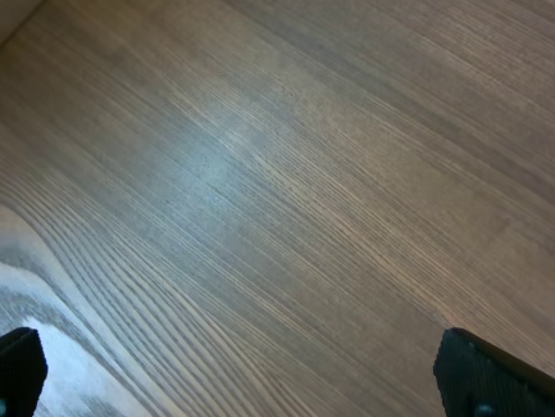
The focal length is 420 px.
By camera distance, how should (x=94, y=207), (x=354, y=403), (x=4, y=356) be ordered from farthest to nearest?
1. (x=94, y=207)
2. (x=354, y=403)
3. (x=4, y=356)

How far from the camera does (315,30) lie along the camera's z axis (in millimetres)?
385

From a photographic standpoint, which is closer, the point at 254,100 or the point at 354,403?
the point at 354,403

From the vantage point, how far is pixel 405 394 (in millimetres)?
337

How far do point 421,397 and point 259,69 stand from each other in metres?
0.307

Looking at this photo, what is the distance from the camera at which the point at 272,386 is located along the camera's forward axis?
33.9 cm

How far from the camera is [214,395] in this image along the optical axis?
13.33 inches

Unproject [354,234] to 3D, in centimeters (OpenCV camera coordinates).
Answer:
(6.4, 2.1, 35.6)

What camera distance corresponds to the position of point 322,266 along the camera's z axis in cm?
35.3

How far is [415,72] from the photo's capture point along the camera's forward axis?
14.83 inches

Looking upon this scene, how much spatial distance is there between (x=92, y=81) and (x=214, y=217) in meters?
0.178

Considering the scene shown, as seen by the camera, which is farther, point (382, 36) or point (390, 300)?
point (382, 36)

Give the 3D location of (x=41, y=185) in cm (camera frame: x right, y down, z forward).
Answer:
(-21.8, -2.1, 36.7)

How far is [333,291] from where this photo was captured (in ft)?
1.146

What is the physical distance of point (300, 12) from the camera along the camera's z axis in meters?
0.388

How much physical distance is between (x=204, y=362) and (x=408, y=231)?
201mm

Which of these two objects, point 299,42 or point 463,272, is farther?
point 299,42

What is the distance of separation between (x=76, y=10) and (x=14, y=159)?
159mm

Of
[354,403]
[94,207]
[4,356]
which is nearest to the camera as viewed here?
[4,356]

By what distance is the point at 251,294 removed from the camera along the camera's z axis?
35.0 cm

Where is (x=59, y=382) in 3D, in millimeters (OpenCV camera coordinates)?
(-186, 149, 342)

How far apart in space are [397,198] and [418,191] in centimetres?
1.8

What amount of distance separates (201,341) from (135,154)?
175 millimetres
